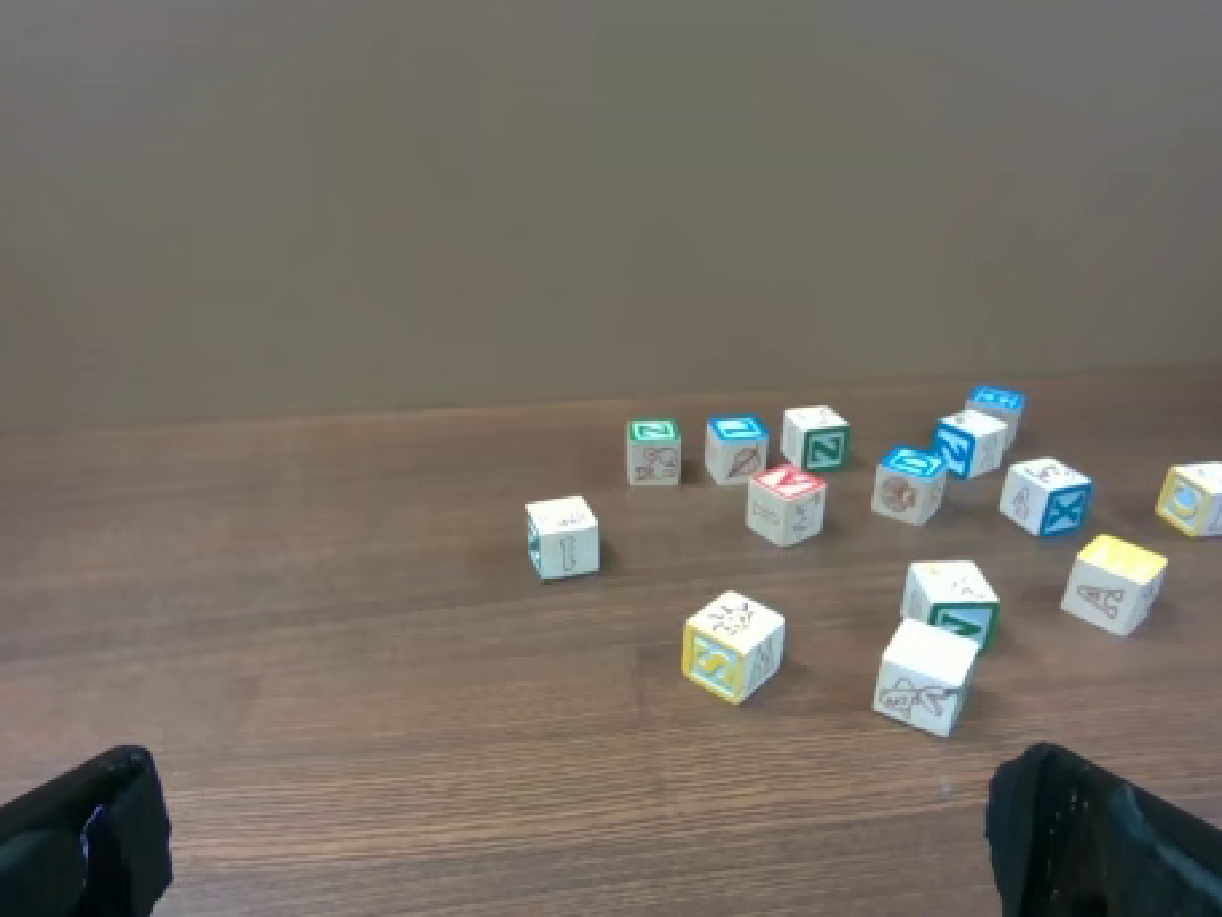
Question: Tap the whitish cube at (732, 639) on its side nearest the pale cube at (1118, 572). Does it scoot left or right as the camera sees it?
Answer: left

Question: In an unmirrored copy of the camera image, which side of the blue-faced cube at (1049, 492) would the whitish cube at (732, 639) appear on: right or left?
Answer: left

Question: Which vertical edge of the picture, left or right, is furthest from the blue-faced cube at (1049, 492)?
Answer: left

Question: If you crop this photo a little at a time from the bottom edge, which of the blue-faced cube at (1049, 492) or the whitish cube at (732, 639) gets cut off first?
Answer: the whitish cube

